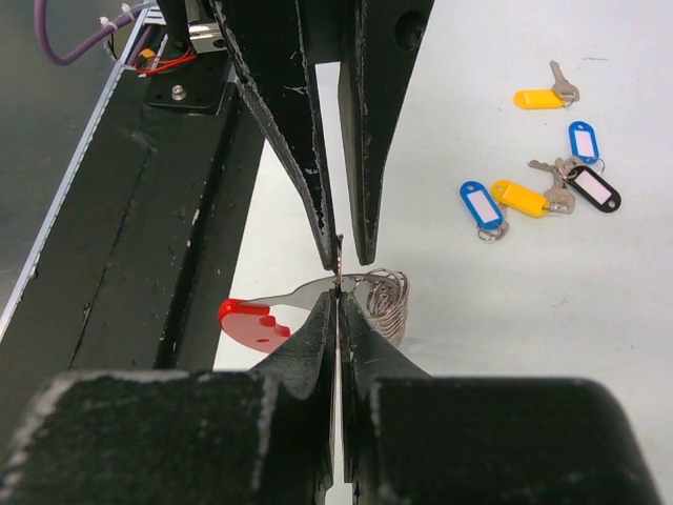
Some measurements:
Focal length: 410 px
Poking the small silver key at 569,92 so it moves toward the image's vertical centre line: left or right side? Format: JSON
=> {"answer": "right"}
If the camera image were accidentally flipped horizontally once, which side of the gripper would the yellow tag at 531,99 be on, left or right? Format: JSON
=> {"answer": "left"}
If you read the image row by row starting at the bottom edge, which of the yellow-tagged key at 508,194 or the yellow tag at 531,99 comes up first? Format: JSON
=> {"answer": "the yellow-tagged key"}
